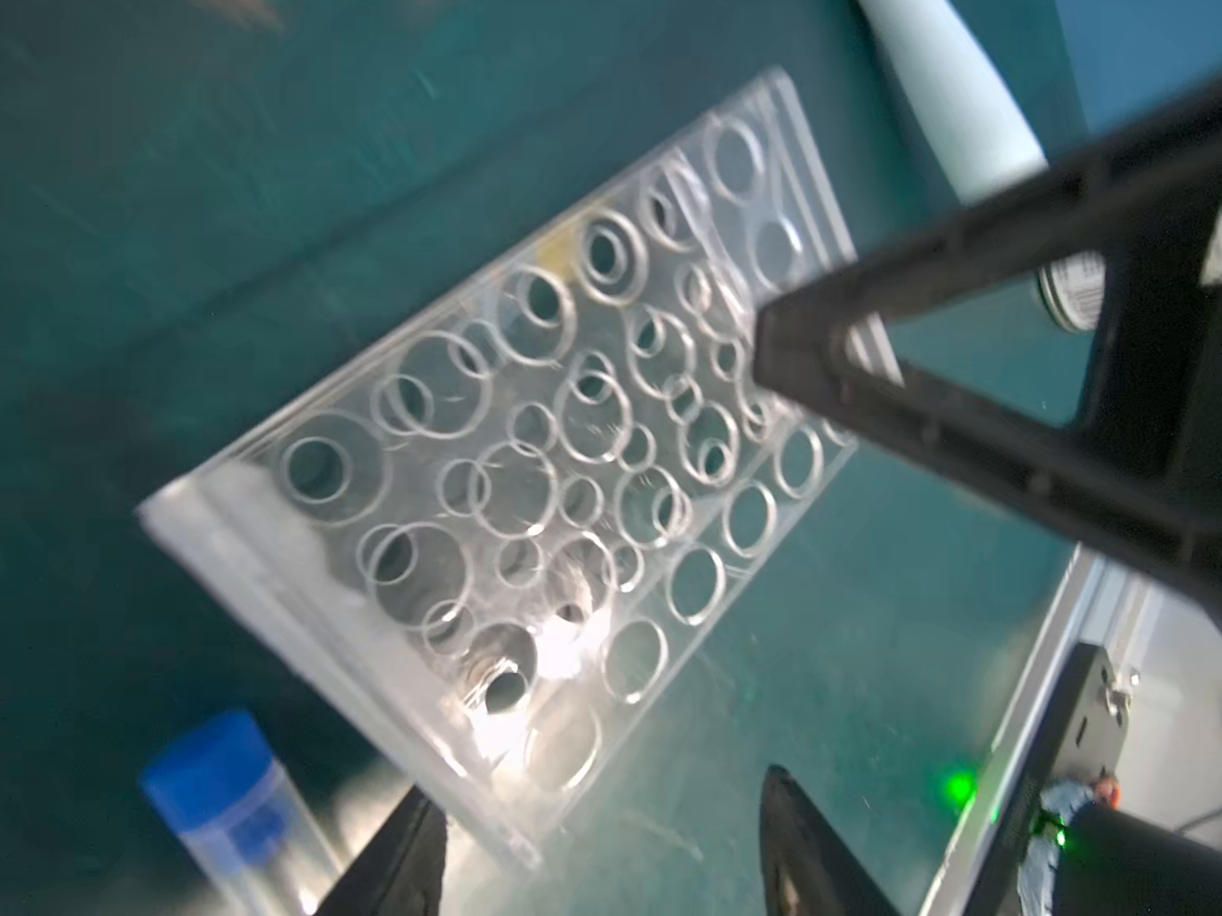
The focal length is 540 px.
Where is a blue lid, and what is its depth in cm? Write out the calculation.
Pixel: (204, 773)
Opposite edges: (184, 735), (233, 804)
Size in the image = sqrt((233 - 184)^2 + (804 - 735)^2) = 85 px
True size ≈ 1.4 cm
Distance = focal length * true size / size in the image = 540 * 1.4 / 85 = 8.9 cm
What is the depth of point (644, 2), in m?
0.14
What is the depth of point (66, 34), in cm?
8.1
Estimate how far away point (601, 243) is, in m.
0.13
